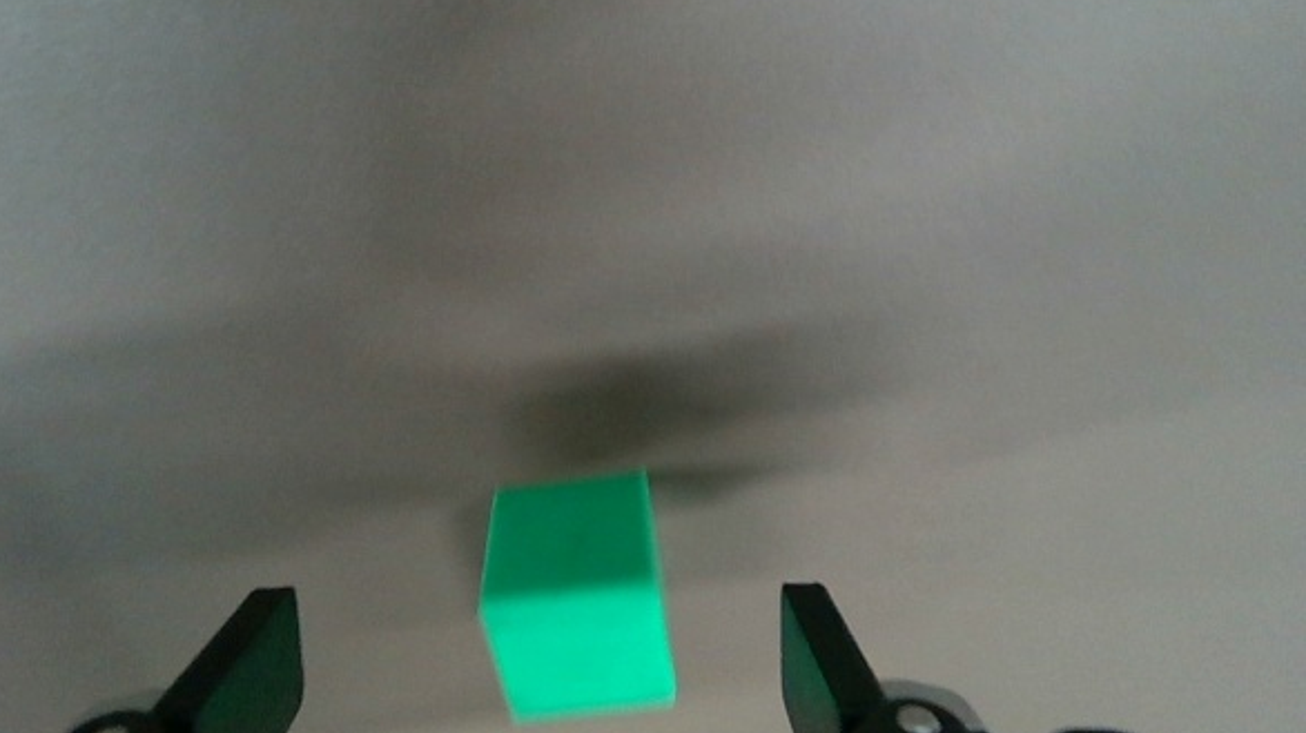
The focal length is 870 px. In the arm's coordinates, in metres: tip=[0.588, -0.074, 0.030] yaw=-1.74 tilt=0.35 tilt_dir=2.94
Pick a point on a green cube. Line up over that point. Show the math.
Green cube: pixel (578, 593)
Where the gripper would land: (551, 470)
Offset right in the image ≈ 0.007 m
Offset up in the image ≈ -0.006 m
Image right, in the arm's axes = (cos(yaw), sin(yaw)) = (cos(-1.74), sin(-1.74)) = (-0.168, -0.986)
Image up, in the arm's axes = (-sin(yaw), cos(yaw)) = (0.986, -0.168)
Move = offset right × image right + offset up × image up = 0.007 × (-0.168, -0.986) + (-0.006) × (0.986, -0.168) = (-0.007, -0.006) m
Goal = tip + move = (0.588, -0.074) + (-0.007, -0.006) = (0.581, -0.080) m
Length of the move = √((-0.007)² + (-0.006)²) = 0.009 m
Lined up before moving (within 0.02 m)? 0.009 < 0.02, so yes
